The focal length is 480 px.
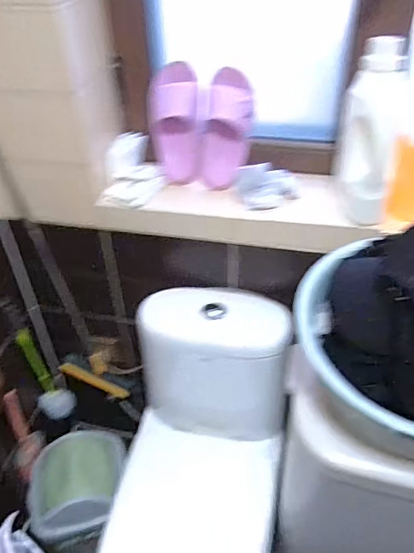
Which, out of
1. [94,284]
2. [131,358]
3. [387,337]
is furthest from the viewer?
[131,358]

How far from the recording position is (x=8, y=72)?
0.905 meters

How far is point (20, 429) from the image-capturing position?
1.291 m

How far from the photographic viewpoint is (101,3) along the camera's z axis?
37.59 inches

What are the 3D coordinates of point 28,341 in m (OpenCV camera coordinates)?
(-0.478, 0.175, 1.300)

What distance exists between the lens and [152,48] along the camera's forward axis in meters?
1.052

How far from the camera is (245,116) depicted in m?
1.013

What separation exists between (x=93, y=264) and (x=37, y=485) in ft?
1.892

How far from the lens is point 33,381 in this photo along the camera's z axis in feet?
4.537

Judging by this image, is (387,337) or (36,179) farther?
(36,179)

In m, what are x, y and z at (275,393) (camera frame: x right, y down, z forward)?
(0.157, 0.269, 1.112)

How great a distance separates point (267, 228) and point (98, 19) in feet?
1.792

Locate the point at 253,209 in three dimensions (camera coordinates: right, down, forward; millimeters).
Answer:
(98, -143, 1023)

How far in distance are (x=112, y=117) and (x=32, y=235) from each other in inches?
12.90

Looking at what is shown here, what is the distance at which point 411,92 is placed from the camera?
1.294 m

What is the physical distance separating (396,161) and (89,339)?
914 mm

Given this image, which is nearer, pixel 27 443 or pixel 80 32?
pixel 80 32

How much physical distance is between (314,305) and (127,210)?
48.3cm

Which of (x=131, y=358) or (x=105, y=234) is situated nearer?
(x=105, y=234)

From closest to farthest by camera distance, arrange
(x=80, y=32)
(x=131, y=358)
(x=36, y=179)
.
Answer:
(x=80, y=32)
(x=36, y=179)
(x=131, y=358)

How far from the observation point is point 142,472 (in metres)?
1.136

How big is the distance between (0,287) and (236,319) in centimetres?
59.9

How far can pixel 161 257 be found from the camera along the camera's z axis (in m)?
1.137
